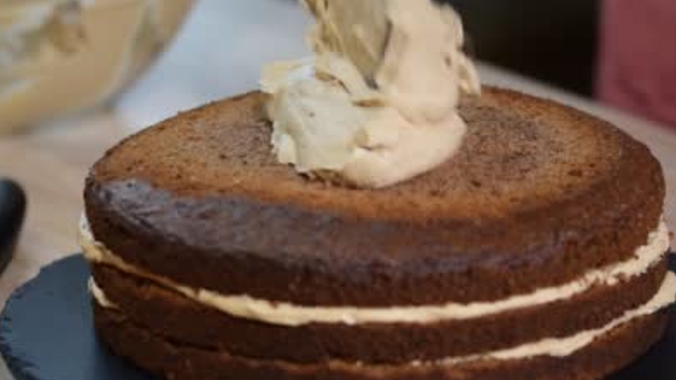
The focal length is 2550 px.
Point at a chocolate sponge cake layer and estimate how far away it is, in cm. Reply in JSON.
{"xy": [381, 265], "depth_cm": 89.6}
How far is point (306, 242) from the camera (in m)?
0.907
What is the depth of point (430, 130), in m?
0.968
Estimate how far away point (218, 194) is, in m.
0.944
